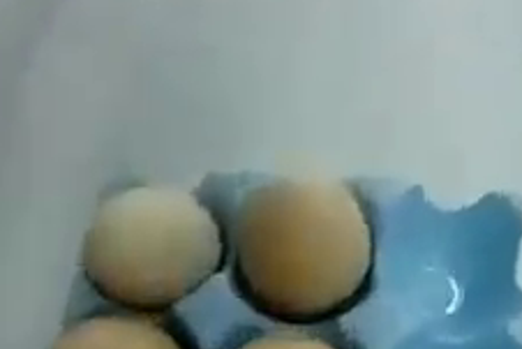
Question: In the camera image, which way does the gripper travel when it goes straight from the tan egg near (x=153, y=243) over to the brown egg near (x=303, y=241): left or right?
Answer: right

Question: Suppose the brown egg near (x=303, y=241) and the tan egg near (x=153, y=243) switched positions. On which side of the brown egg near (x=303, y=241) would the tan egg near (x=153, y=243) then be, right or left?
Answer: right

